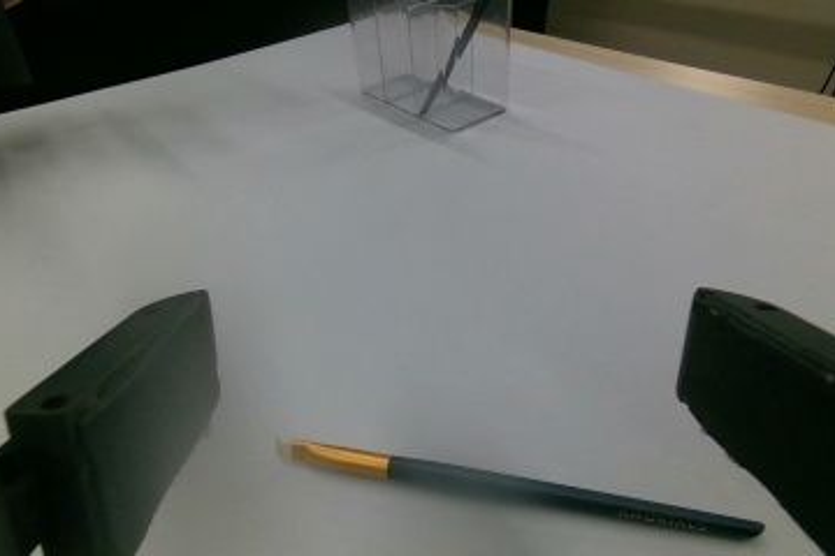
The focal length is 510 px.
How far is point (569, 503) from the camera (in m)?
0.154
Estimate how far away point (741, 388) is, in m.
0.077
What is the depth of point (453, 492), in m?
0.163
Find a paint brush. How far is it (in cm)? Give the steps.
Location: (446, 478)
Endpoints: (280, 450), (760, 529)
Span in the image = sqrt((760 - 280)**2 + (529 - 450)**2) = 486 px
Real span ~ 15.0 cm
Distance from the camera = focal length * real span / span in the image = 510 * 15.0 / 486 = 15.7 cm
